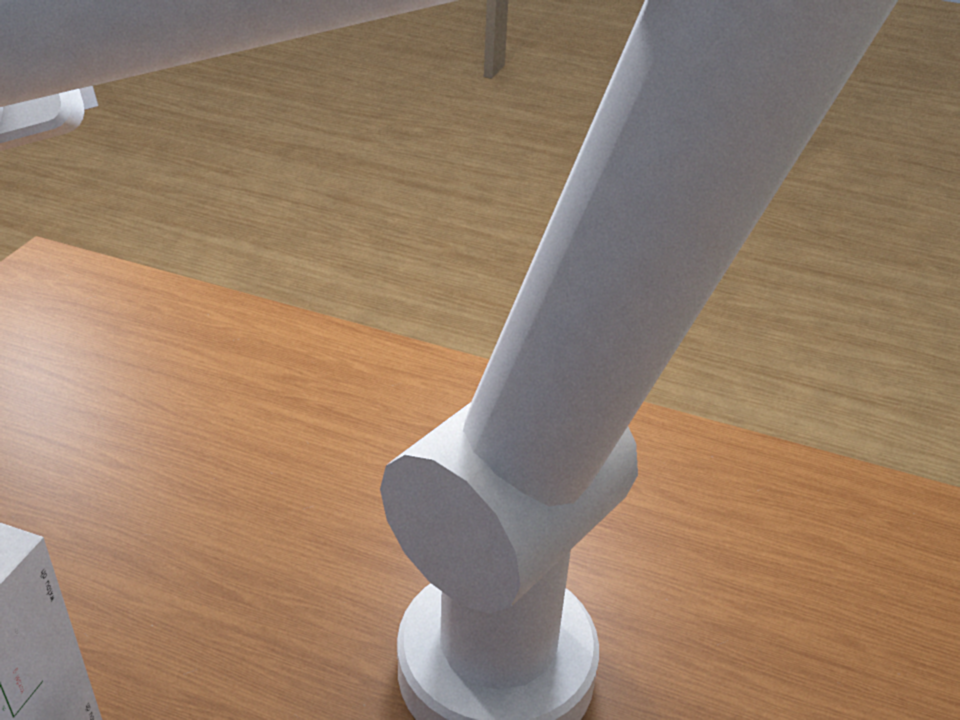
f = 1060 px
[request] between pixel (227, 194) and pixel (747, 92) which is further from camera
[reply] pixel (227, 194)
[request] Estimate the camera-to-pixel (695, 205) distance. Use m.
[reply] 0.38 m
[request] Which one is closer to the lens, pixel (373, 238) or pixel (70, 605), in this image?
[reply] pixel (70, 605)
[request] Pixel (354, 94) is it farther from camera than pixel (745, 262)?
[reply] yes
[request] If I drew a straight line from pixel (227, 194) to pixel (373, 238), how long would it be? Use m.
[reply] 0.45 m
